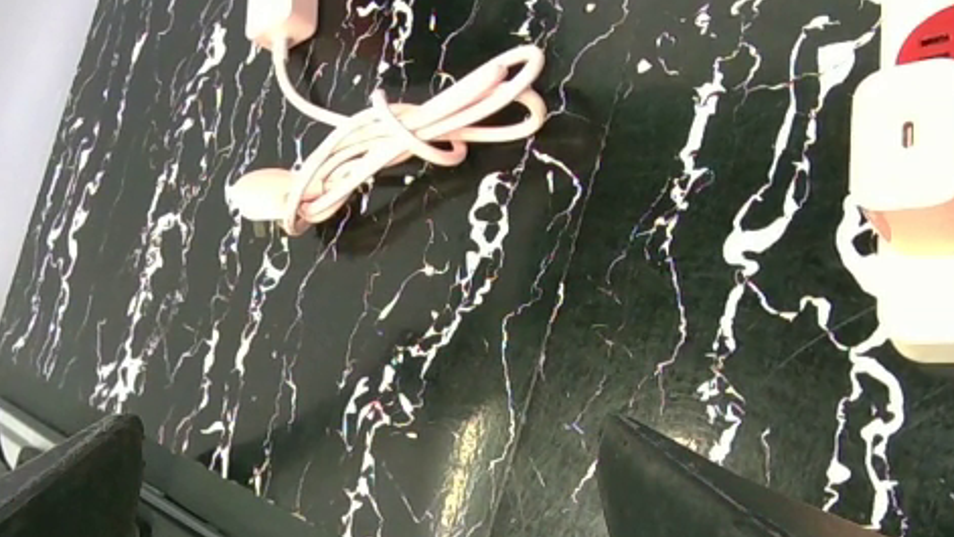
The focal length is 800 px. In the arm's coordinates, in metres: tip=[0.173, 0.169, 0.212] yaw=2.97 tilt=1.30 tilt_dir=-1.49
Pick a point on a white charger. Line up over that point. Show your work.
White charger: pixel (916, 126)
Where the gripper would land: (735, 517)
Gap right in the image ≈ 0.088 m
Gap up in the image ≈ 0.091 m
Image right, in the arm's axes = (cos(yaw), sin(yaw)) = (cos(2.97), sin(2.97)) = (-0.985, 0.171)
Image up, in the arm's axes = (-sin(yaw), cos(yaw)) = (-0.171, -0.985)
Move = gap right × image right + gap up × image up = 0.088 × (-0.985, 0.171) + 0.091 × (-0.171, -0.985) = (-0.102, -0.075) m
Goal = tip + move = (0.173, 0.169) + (-0.102, -0.075) = (0.071, 0.094) m
Distance to move = √((-0.102)² + (-0.075)²) = 0.127 m
Lined up before moving (within 0.02 m)? 0.127 ≥ 0.02, so no
